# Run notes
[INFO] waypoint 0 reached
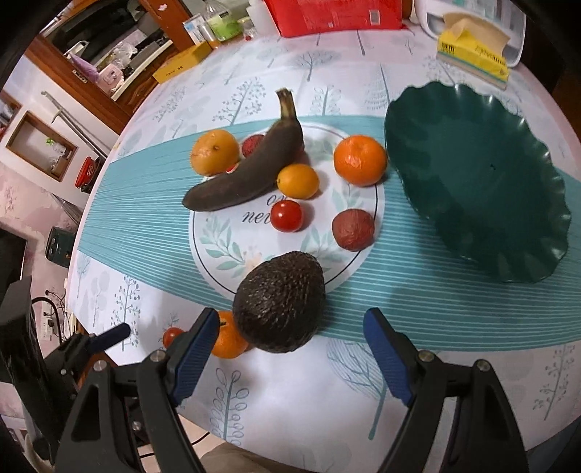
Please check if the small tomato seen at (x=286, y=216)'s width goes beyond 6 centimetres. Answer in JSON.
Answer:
{"result": false}
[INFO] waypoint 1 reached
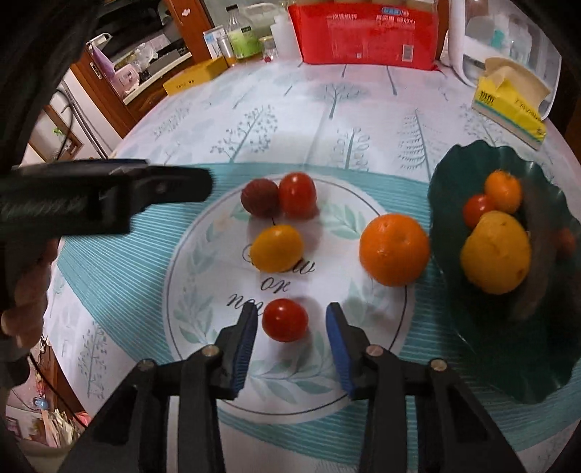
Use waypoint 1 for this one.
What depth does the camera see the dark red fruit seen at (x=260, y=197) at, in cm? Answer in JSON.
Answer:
{"result_cm": 15.9}
